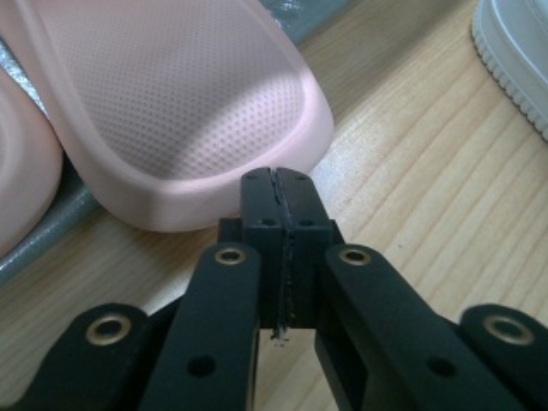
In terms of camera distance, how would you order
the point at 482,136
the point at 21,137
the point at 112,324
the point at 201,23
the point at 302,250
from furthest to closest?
the point at 482,136 → the point at 201,23 → the point at 21,137 → the point at 302,250 → the point at 112,324

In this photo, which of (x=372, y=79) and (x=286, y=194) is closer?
(x=286, y=194)

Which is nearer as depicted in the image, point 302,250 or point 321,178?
point 302,250

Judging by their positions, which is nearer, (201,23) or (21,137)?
(21,137)

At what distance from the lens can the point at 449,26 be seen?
7.73 inches

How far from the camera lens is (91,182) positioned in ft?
0.377

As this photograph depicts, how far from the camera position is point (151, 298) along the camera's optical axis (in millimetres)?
125

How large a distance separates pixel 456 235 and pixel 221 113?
0.323 ft

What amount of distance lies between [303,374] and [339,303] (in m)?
0.062

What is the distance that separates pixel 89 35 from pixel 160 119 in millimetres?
49

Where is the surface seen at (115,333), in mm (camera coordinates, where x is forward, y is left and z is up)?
(59, 26, -21)

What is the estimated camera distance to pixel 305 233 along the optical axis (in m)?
0.080

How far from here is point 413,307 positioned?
0.206ft

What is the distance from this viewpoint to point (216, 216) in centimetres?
10.4

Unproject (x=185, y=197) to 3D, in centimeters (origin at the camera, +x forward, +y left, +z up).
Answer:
(11.0, 2.7, 0.2)

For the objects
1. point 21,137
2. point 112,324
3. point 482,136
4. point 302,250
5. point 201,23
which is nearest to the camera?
point 112,324

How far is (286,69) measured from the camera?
0.127 metres

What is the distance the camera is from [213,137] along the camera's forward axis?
0.114 meters

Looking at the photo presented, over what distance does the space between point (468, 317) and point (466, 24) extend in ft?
0.616

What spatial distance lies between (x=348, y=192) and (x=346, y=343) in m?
0.084

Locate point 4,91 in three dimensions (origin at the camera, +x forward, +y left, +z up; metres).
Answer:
(0.122, 0.094, 0.040)

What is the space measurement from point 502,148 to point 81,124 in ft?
0.545

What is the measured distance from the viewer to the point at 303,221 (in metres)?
0.083
